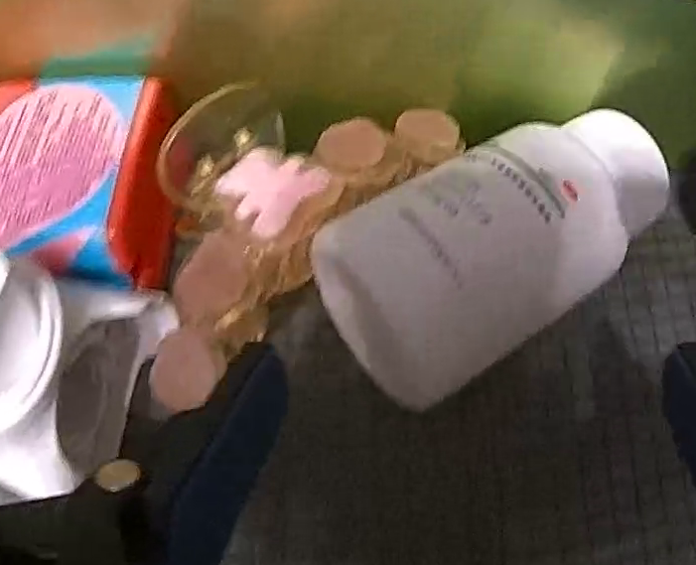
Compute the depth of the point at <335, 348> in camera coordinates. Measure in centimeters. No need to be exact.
~15 centimeters

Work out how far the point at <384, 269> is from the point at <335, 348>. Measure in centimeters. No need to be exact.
~4 centimeters

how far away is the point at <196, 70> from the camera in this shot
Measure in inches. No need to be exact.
~6 inches

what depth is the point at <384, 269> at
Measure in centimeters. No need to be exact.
~11 centimeters

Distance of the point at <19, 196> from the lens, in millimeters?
~126 millimeters

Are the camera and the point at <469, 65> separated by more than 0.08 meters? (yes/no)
yes

